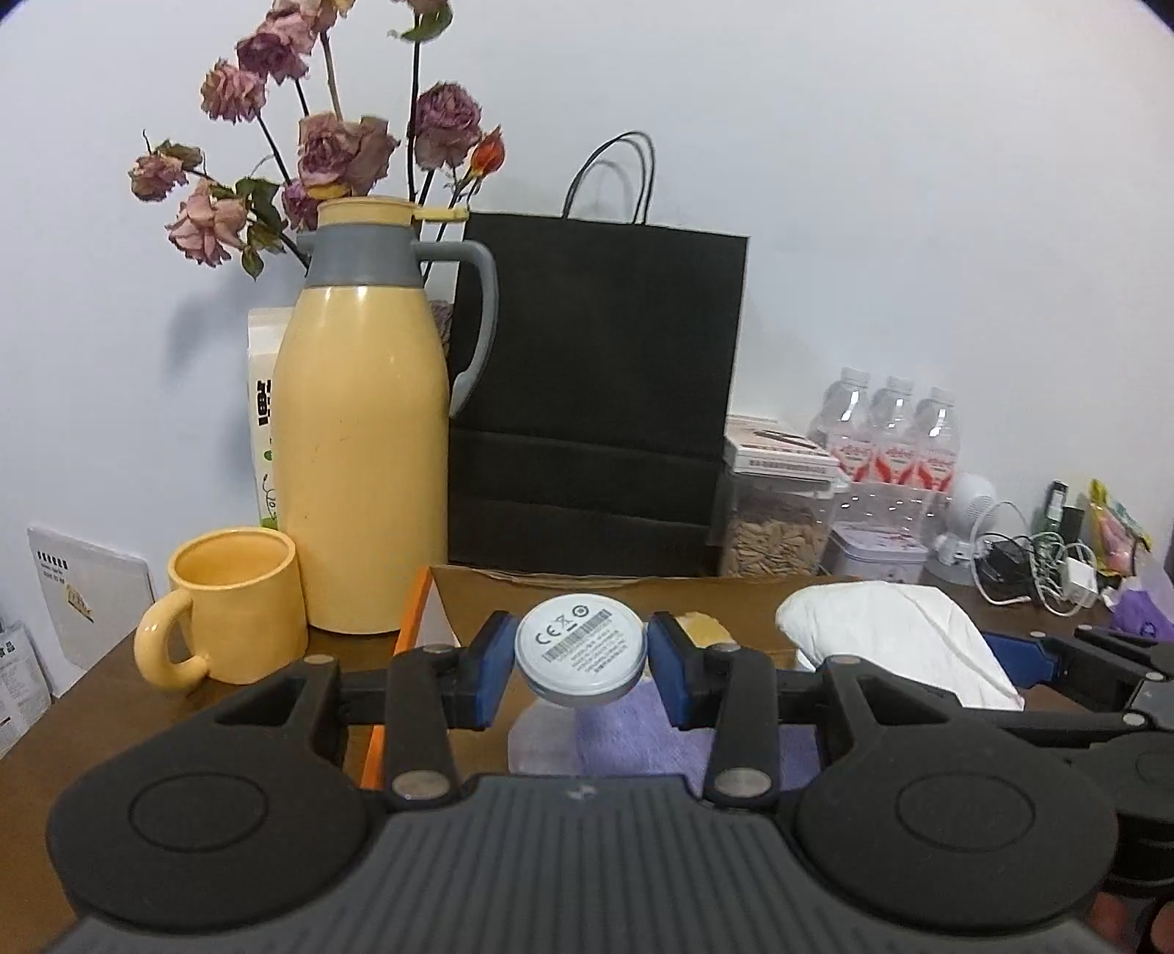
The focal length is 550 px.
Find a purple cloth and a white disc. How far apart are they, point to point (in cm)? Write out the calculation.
Purple cloth: at (638, 742), depth ≈ 22.0 cm
White disc: at (579, 649), depth ≈ 13.3 cm
Gap in the image plane ≈ 7.4 cm
Depth gap = 22.0 − 13.3 = 8.7 cm
Total distance = √(gap in the image plane² + depth gap²) = √(7.4² + 8.7²) = 11.4 cm
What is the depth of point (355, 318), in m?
0.322
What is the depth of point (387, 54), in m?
0.447
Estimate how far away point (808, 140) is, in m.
0.474
